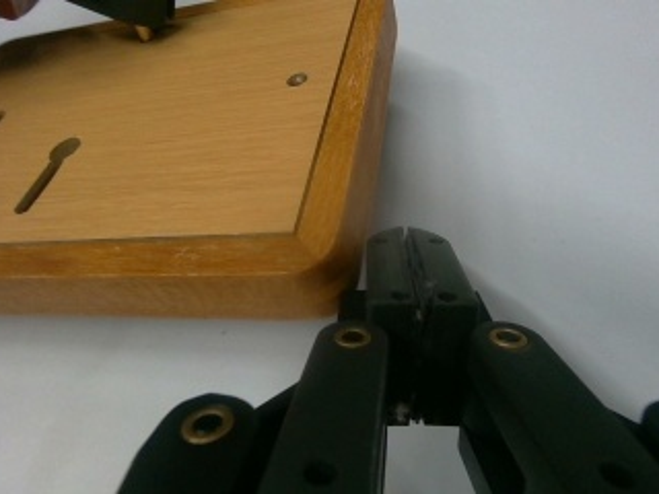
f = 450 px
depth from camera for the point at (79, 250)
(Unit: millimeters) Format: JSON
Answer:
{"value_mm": 113}
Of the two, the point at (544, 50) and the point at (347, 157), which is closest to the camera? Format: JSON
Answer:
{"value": "point at (347, 157)"}
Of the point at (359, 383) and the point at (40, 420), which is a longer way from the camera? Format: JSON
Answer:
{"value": "point at (40, 420)"}
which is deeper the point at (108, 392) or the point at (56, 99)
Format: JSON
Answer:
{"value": "point at (56, 99)"}
